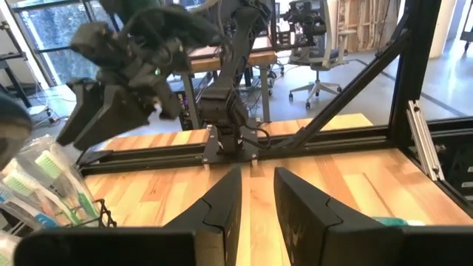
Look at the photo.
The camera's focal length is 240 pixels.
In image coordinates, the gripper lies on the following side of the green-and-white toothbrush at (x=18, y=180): right.
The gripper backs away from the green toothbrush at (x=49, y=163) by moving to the right.
